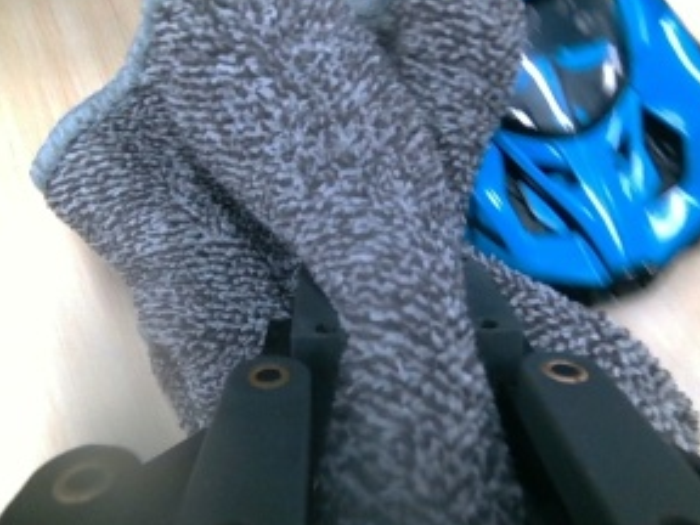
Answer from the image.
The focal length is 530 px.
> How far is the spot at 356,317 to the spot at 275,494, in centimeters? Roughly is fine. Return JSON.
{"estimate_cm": 3}
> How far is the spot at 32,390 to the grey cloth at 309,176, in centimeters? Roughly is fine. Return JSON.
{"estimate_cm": 10}
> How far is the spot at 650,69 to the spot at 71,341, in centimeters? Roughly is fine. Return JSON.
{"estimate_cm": 15}
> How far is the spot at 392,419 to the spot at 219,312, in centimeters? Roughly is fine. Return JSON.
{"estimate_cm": 4}
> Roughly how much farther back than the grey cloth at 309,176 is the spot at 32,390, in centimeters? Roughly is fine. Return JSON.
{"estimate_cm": 4}
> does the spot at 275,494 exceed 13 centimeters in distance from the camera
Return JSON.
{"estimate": false}
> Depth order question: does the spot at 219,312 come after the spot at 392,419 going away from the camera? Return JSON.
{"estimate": true}
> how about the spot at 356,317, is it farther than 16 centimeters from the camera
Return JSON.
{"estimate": false}
